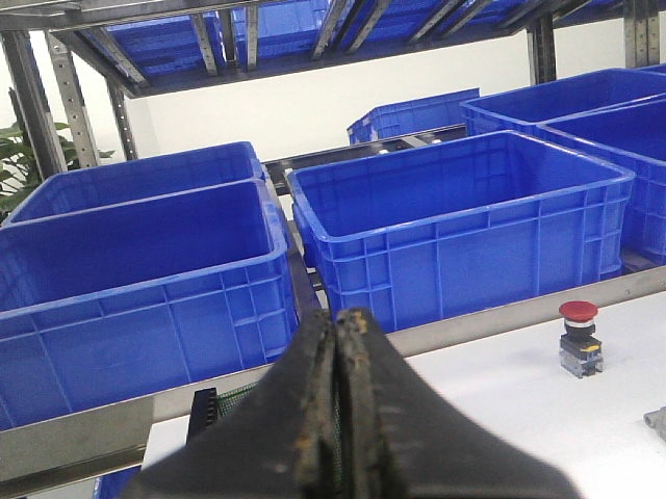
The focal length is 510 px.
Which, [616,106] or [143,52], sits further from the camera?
[143,52]

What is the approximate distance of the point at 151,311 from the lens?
0.580 metres

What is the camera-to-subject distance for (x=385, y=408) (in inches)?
2.96

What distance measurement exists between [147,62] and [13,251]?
1438mm

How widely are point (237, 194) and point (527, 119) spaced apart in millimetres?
796

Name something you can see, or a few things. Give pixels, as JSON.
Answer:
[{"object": "green board", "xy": [236, 400]}]

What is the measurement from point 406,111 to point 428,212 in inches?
39.63

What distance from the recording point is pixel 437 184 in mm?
941

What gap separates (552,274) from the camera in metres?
0.697

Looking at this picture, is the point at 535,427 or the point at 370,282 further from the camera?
the point at 370,282

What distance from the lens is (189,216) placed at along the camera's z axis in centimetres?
85.7

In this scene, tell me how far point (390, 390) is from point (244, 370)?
588 mm

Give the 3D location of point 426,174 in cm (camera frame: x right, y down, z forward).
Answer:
(16.8, -9.5, 93.0)

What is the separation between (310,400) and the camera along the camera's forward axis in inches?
3.14

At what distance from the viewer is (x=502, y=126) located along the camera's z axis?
3.500ft

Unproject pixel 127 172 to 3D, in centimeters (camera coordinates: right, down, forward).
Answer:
(-45.3, -11.9, 112.6)

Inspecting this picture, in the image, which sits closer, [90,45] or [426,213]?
[426,213]

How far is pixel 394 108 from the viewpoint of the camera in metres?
1.876
